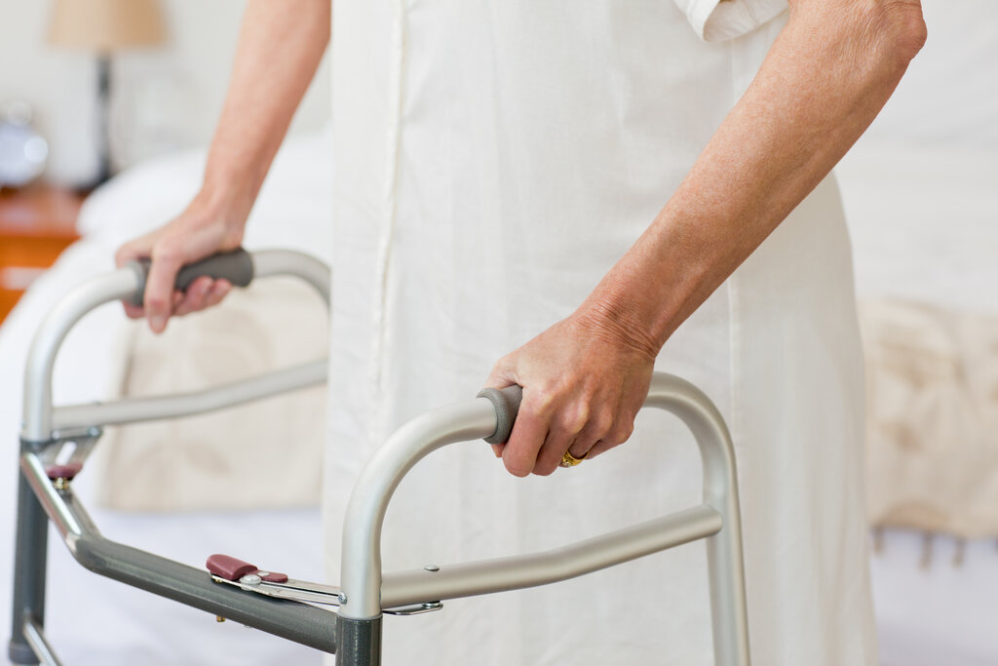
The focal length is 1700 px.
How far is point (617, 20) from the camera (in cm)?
164.0
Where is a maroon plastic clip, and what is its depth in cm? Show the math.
Pixel: (240, 569)
Edge pixels: (206, 563), (287, 579)
Size in pixels = √((287 − 206)² + (579 − 563)²) = 83 px
True size ≈ 7.0 cm
Distance from the camera = focal length × true size / size in pixels = 1700 × 7.0 / 83 = 143.4 cm
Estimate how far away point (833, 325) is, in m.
1.752
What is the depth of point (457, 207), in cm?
171.5
